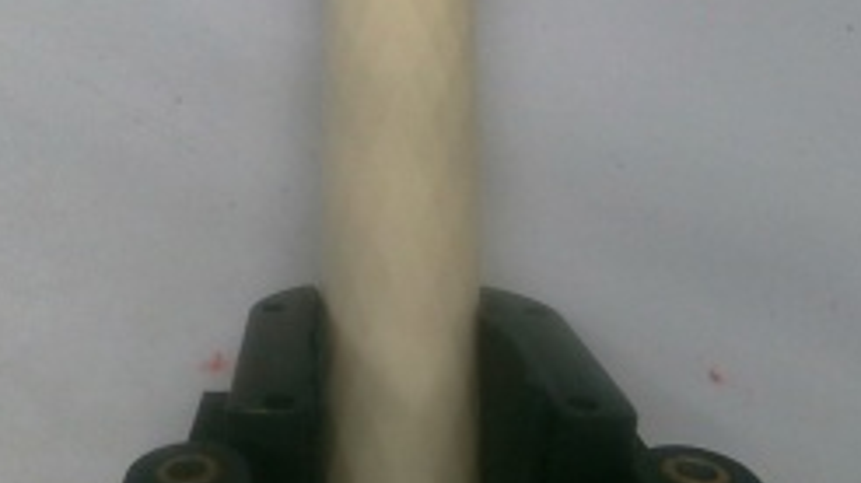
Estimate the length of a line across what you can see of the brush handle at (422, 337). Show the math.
Actual span ≈ 1.7 cm
Edges: (330, 337), (474, 337)
Apparent span = 474 - 330 = 144 px
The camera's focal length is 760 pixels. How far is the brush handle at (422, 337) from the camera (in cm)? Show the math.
Depth = focal length * actual span / apparent span = 760 * 1.7 / 144 = 9.0 cm
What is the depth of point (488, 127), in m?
0.126
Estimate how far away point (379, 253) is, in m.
0.091
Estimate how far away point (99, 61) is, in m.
0.129
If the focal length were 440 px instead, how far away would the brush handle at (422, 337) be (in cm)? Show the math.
Depth = focal length * actual span / apparent span = 440 * 1.7 / 144 = 5.2 cm
